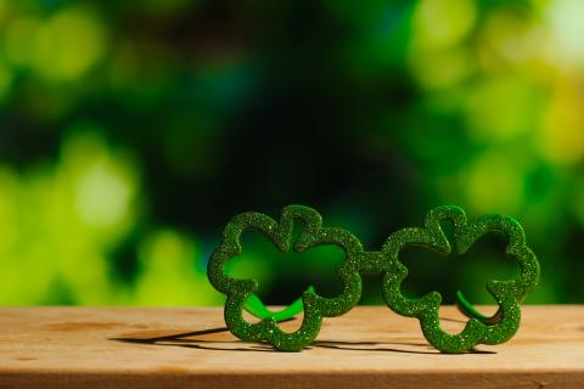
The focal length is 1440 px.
Q1. How long is the green glitter glasses at its longest point?
(a) 282 millimetres
(b) 80 millimetres
(c) 150 millimetres
(d) 42 millimetres
A1. c

Q2. The green glitter glasses — depth?
(a) 1225 millimetres
(b) 650 millimetres
A2. b

